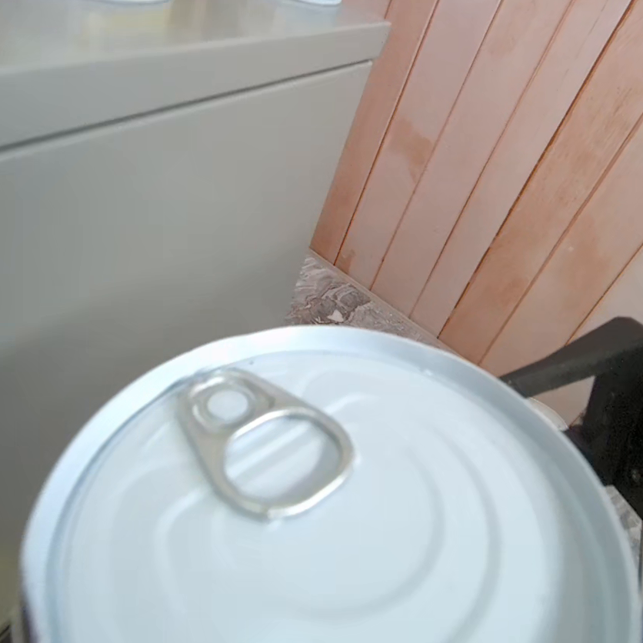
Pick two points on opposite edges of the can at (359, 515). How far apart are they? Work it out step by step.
Real size ≈ 7.5 cm
Endpoints: (30, 515), (614, 515)
Apparent size = 614 − 30 = 584 px
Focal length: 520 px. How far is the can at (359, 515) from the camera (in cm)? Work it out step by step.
Distance = focal length × real size ÷ apparent size = 520 × 7.5 ÷ 584 = 6.7 cm
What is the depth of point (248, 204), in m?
0.270
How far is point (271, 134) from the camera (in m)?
0.253
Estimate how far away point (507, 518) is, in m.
0.070
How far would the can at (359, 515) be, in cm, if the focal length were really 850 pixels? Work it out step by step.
Distance = focal length × real size ÷ apparent size = 850 × 7.5 ÷ 584 = 10.9 cm
